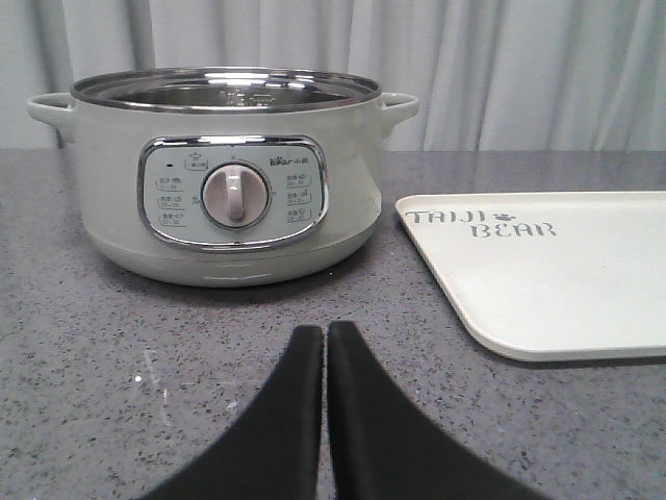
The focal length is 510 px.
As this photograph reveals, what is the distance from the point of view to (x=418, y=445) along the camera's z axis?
0.070 m

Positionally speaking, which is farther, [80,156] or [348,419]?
[80,156]

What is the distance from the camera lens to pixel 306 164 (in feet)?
1.083

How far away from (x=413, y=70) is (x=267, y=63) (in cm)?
21.3

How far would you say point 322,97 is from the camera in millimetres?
497

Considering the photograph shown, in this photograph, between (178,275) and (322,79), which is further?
(322,79)

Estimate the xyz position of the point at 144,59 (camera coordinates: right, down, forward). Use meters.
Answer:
(-0.251, -0.237, 0.737)

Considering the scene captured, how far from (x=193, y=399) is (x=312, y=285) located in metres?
0.137

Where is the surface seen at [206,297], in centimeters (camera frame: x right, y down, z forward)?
(-8.3, 5.1, 37.3)

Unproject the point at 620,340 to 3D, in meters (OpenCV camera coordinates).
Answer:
(0.185, 0.070, 0.321)

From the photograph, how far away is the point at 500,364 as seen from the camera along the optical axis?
307mm

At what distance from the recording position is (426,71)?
0.755m

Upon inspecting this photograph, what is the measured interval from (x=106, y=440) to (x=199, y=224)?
0.131 m

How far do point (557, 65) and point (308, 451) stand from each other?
31.60 inches

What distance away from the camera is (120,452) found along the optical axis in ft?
0.800

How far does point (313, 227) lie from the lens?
1.141 ft

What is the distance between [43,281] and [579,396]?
0.370 m

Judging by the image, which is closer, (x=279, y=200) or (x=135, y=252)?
(x=279, y=200)

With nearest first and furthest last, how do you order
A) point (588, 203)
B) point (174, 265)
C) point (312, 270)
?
point (174, 265), point (312, 270), point (588, 203)

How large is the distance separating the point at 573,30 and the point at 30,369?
784 millimetres

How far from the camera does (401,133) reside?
0.792 m

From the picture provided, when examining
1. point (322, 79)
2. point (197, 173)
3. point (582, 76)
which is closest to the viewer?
point (197, 173)

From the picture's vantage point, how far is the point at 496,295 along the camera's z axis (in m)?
0.370
